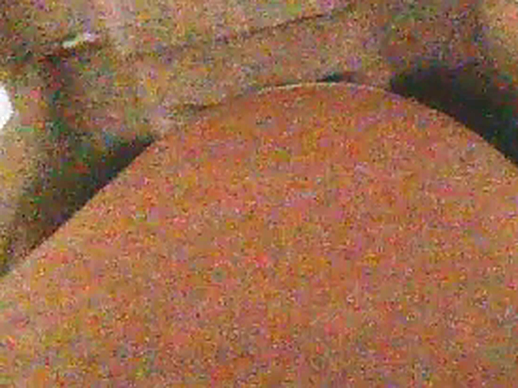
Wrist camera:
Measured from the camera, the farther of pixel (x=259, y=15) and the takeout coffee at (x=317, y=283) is pixel (x=259, y=15).
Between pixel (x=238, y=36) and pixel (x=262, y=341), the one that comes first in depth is pixel (x=262, y=341).
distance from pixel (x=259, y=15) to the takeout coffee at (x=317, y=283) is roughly 5.3 cm
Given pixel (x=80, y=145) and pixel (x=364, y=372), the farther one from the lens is pixel (x=80, y=145).
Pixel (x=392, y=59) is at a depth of 10.5 cm.
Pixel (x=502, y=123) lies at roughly 10.8 cm from the camera.
